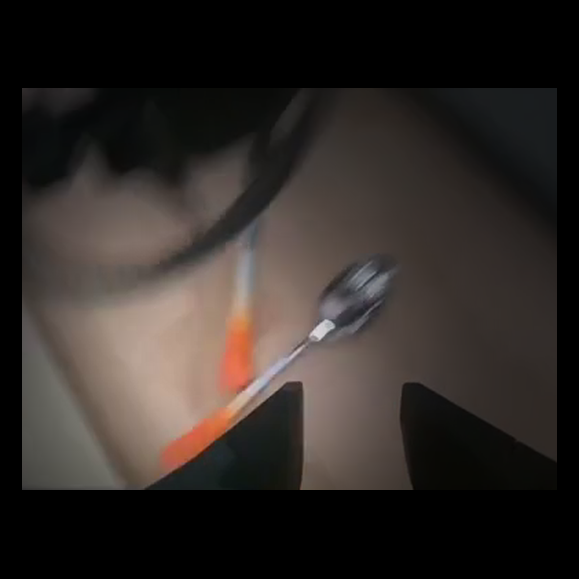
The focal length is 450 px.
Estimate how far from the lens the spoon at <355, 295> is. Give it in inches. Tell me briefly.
Estimated at 12.2 inches.

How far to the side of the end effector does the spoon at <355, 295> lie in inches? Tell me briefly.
Roughly 0.8 inches right for the spoon at <355, 295>.

